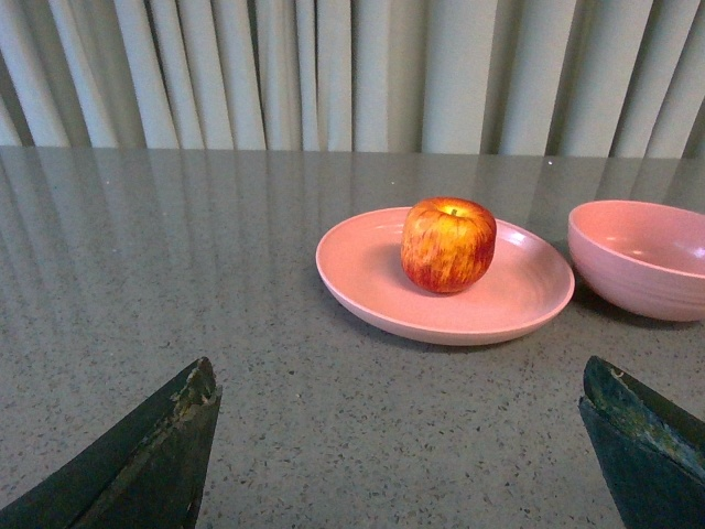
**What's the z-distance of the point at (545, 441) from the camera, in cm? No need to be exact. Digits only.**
22

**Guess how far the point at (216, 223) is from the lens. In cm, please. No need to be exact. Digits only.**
46

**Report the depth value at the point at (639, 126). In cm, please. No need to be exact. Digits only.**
68

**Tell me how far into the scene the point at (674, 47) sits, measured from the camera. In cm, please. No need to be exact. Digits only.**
61

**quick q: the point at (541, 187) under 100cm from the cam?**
Yes.

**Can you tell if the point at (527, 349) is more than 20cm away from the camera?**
Yes.

